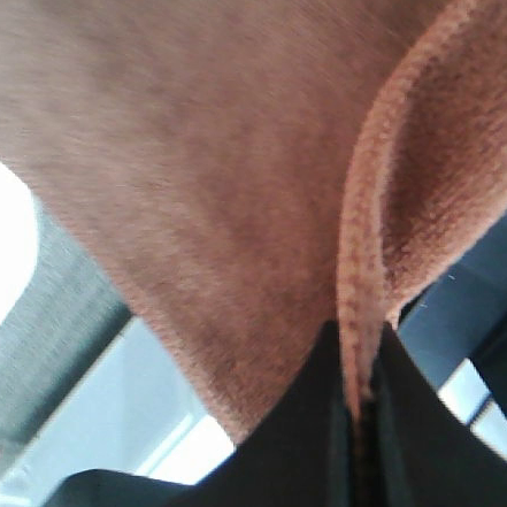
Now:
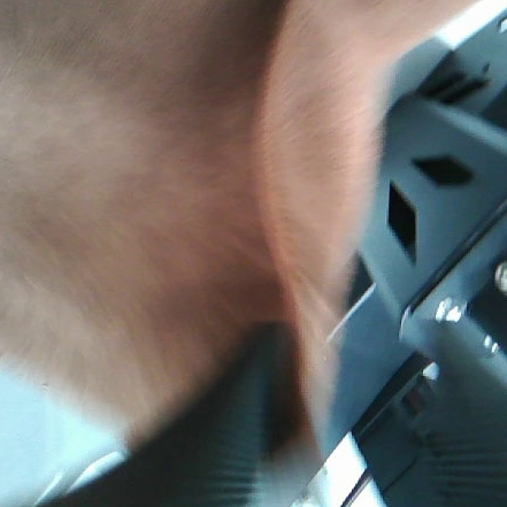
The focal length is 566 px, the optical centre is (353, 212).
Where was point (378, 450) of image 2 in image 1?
[499, 374]
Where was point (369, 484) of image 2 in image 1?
[492, 409]
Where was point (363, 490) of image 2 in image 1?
[487, 414]
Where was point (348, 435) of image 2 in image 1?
[466, 361]
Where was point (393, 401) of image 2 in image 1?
out of view
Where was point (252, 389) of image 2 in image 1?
on the gripper
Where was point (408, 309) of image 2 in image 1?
out of view
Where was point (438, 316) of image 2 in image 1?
out of view
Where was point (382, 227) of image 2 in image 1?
out of view
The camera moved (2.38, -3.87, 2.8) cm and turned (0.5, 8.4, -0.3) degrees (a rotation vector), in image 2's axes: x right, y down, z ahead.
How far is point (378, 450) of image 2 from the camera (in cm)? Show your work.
Same point in image 1: (499, 374)
Lens distortion: small
Without the rotation = (499, 374) rotated by (-0.5, -8.4, 0.3) degrees = (413, 376)
Shift in y = 376 - 450 = -74 px
Pixels from centre = 376 - 212 = 164 px
Depth = (focal length * move down - pixels from centre * move ahead) / shift = (566 * (-3.87) - 164 * 2.8) / (-74) = (-2190.42 - 459.2) / (-74) = -2649.62 / (-74) = 35.8 cm
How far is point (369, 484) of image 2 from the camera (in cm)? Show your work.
Same point in image 1: (492, 409)
Lens distortion: small
Without the rotation = (492, 409) rotated by (-0.5, -8.4, 0.3) degrees = (406, 410)
Shift in y = 410 - 484 = -74 px
Pixels from centre = 410 - 212 = 198 px
Depth = (focal length * move down - pixels from centre * move ahead) / shift = (566 * (-3.87) - 198 * 2.8) / (-74) = (-2190.42 - 554.4) / (-74) = -2744.82 / (-74) = 37.1 cm
